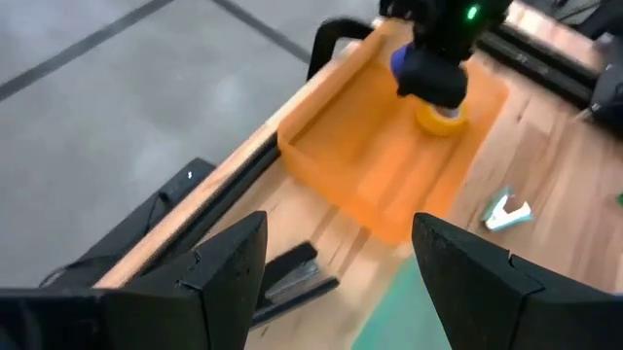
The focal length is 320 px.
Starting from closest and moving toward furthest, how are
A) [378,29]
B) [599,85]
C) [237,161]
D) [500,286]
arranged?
1. [500,286]
2. [237,161]
3. [378,29]
4. [599,85]

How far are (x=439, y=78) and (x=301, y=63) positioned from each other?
1.416 m

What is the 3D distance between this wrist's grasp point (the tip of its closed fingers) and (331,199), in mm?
255

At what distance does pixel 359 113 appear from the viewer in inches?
16.81

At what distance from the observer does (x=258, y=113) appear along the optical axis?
143.9cm

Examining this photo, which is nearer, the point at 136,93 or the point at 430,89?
the point at 430,89

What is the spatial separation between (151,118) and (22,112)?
19.81 inches

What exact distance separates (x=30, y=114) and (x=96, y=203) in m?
0.522

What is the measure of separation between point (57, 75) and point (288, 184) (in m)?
1.568

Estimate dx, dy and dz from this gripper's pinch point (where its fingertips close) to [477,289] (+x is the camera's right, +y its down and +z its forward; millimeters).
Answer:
(28, 7, -37)

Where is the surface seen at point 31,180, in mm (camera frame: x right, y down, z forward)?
(-1063, 9, 1175)

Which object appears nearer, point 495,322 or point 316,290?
point 495,322

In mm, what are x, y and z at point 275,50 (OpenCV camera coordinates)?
(-195, -661, 1622)

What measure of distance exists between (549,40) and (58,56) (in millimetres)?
1833

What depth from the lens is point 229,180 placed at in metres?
0.349

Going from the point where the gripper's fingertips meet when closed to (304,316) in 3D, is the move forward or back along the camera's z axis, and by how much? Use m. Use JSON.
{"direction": "forward", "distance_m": 0.201}

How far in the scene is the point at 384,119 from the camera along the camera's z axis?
1.412ft

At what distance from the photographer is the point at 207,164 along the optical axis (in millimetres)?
745

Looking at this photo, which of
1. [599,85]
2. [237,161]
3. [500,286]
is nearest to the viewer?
[500,286]

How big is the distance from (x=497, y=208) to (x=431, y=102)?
0.171 metres

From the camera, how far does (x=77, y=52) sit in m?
1.448

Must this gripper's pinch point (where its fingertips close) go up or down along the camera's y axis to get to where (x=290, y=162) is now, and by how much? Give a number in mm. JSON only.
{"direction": "up", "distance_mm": 36}

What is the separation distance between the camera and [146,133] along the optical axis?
51.95 inches

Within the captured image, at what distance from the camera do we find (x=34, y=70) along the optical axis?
4.518 ft

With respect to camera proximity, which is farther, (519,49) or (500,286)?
(519,49)

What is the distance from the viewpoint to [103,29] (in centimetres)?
152.6

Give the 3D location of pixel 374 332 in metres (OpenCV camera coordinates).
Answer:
(0.060, 0.155, 0.313)
